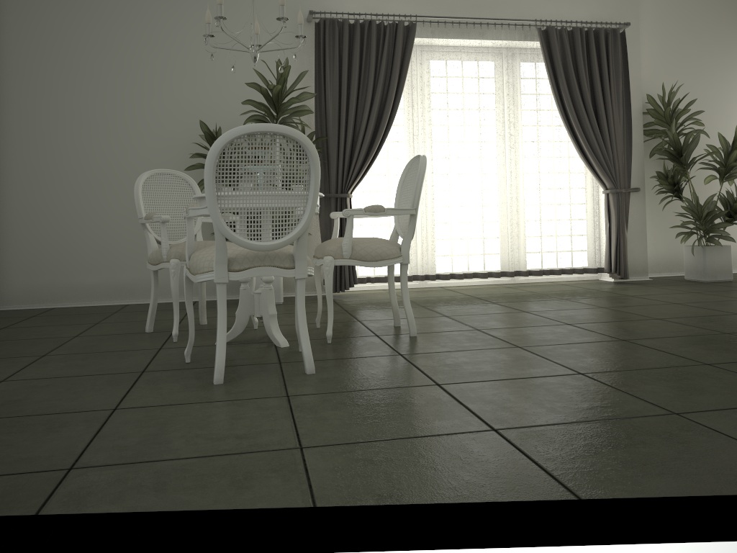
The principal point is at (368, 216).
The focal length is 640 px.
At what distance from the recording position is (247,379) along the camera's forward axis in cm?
267

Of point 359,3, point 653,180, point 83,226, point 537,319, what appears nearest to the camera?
point 537,319

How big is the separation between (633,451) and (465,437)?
0.46m

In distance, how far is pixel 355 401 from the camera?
2.29 m

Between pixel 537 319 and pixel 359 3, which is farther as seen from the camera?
pixel 359 3

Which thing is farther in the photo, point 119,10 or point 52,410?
point 119,10

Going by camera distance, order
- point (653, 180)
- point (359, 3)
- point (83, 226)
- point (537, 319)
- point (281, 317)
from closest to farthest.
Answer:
point (537, 319), point (281, 317), point (83, 226), point (359, 3), point (653, 180)

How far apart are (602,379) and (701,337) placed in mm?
1186

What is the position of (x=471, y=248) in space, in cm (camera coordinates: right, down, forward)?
(102, 32, 629)

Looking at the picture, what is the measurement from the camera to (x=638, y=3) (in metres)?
6.78

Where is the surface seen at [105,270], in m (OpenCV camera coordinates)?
(-2.37, 0.49, 5.72)

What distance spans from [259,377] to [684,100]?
6365mm

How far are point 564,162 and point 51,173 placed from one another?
4.92 metres

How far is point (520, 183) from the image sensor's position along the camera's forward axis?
6438 millimetres

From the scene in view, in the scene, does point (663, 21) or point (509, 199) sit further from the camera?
point (663, 21)

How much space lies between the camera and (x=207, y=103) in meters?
5.92

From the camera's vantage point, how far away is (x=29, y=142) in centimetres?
562

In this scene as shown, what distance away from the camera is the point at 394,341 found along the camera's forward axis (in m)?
3.47

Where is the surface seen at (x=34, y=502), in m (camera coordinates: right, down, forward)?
(-0.78, 0.67, 1.49)

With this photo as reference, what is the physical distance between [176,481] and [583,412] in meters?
1.28

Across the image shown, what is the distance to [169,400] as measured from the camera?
7.77 ft

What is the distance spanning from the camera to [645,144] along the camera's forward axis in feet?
23.3

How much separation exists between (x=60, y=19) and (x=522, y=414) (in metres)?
5.44
